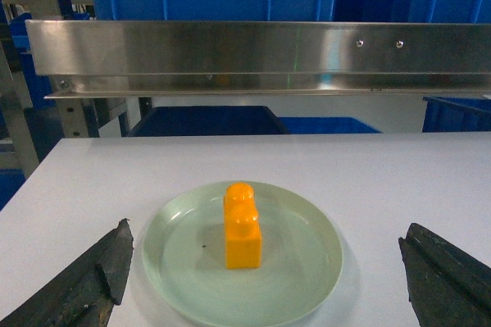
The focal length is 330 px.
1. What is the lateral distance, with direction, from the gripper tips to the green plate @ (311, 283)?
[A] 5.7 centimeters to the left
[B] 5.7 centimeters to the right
[B] 5.7 centimeters to the right
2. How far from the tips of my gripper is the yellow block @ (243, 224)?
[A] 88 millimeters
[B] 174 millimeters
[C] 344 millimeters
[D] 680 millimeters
[B] 174 millimeters
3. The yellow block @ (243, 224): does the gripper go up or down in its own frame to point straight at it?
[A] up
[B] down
[B] down
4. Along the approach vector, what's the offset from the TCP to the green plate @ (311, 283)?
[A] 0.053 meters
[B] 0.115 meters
[B] 0.115 meters
